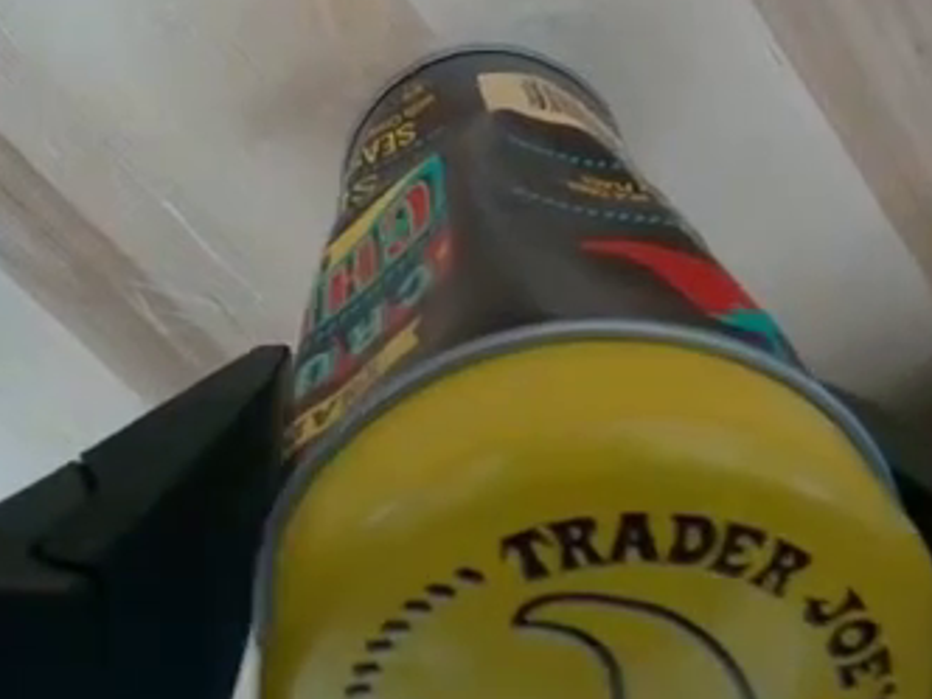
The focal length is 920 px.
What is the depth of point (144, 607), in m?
0.063
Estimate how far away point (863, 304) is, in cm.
16.9
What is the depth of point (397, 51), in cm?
15.0
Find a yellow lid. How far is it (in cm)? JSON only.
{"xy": [602, 548], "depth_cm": 5.8}
